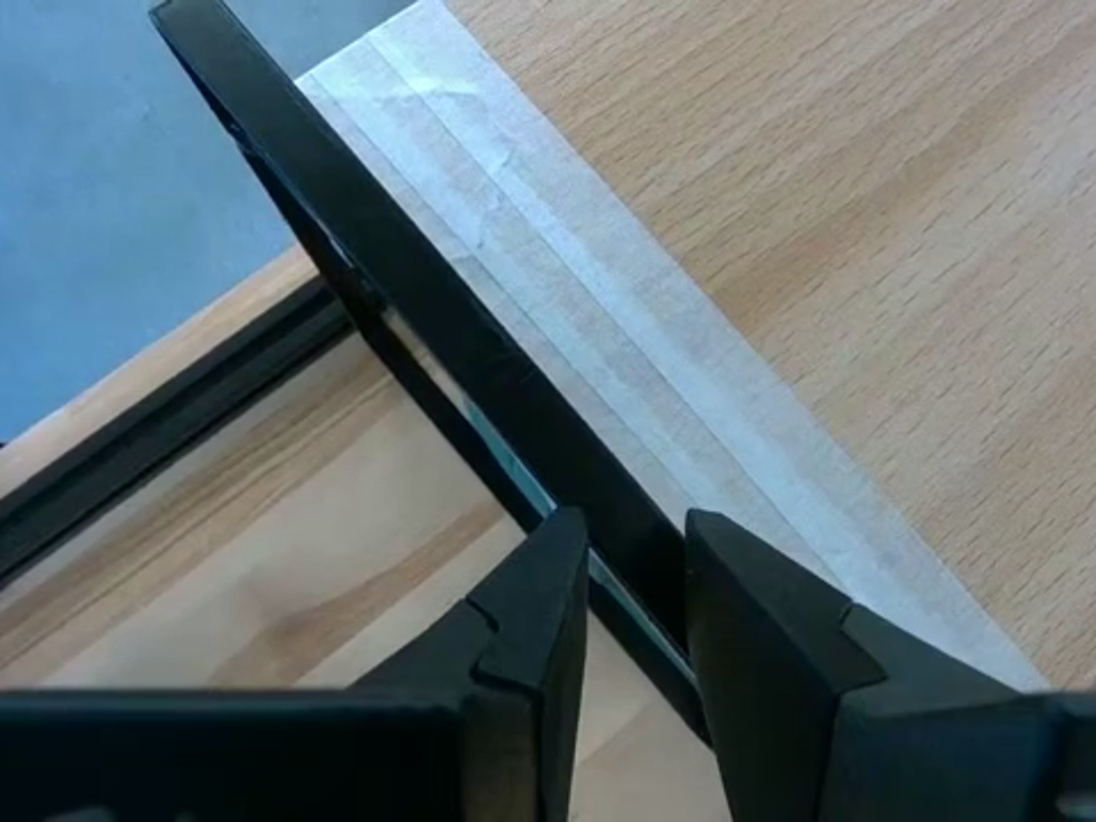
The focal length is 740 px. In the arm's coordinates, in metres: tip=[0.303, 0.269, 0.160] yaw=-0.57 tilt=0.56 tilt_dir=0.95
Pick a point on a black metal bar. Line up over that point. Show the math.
Black metal bar: at (380, 261)
Spot straight below the gripper: (649, 546)
Gap right in the image ≈ -0.042 m
Gap up in the image ≈ 0.044 m
Image right, in the arm's axes = (cos(yaw), sin(yaw)) = (cos(-0.57), sin(-0.57)) = (0.842, -0.540)
Image up, in the arm's axes = (-sin(yaw), cos(yaw)) = (0.540, 0.842)
Move = gap right × image right + gap up × image up = -0.042 × (0.842, -0.540) + 0.044 × (0.540, 0.842) = (-0.012, 0.060) m
New position = tip + move = (0.303, 0.269) + (-0.012, 0.060) = (0.291, 0.329) m
Distance to move = √((-0.012)² + 0.060²) = 0.061 m
Lined up already (within 0.02 m)? 0.061 ≥ 0.02, so no
